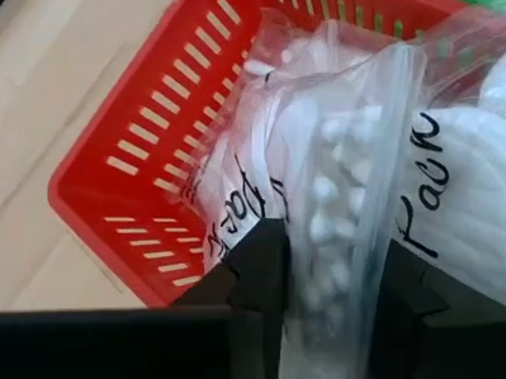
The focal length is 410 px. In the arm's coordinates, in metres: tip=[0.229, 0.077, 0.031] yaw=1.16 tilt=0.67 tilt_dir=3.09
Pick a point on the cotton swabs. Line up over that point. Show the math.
Cotton swabs: at (327, 181)
Going straight down, the gripper lands at: (311, 226)
Gap right in the picture ≈ 0.009 m
Gap up in the picture ≈ 0.006 m
Picture right, in the arm's axes = (cos(yaw), sin(yaw)) = (cos(1.16), sin(1.16)) = (0.399, 0.917)
Picture up, in the arm's axes = (-sin(yaw), cos(yaw)) = (-0.917, 0.399)
Move = gap right * picture right + gap up * picture up = 0.009 * (0.399, 0.917) + 0.006 * (-0.917, 0.399) = (-0.002, 0.011) m
New position = tip + move = (0.229, 0.077) + (-0.002, 0.011) = (0.227, 0.088) m
Distance to move = sqrt((-0.002)^2 + 0.011^2) = 0.011 m
Lined up before the move (within 0.02 m)? 0.011 < 0.02, so yes
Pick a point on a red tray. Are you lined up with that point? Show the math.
Red tray: at (150, 113)
Going straight down, the gripper lands at: (311, 226)
Gap right in the picture ≈ -0.060 m
Gap up in the picture ≈ 0.044 m
Picture right, in the arm's axes = (cos(yaw), sin(yaw)) = (cos(1.16), sin(1.16)) = (0.399, 0.917)
Picture up, in the arm's axes = (-sin(yaw), cos(yaw)) = (-0.917, 0.399)
Move = gap right * picture right + gap up * picture up = -0.060 * (0.399, 0.917) + 0.044 * (-0.917, 0.399) = (-0.064, -0.037) m
New position = tip + move = (0.229, 0.077) + (-0.064, -0.037) = (0.165, 0.040) m
Distance to move = sqrt((-0.064)^2 + (-0.037)^2) = 0.074 m
Lined up (within 0.02 m)? 0.074 >= 0.02, so no
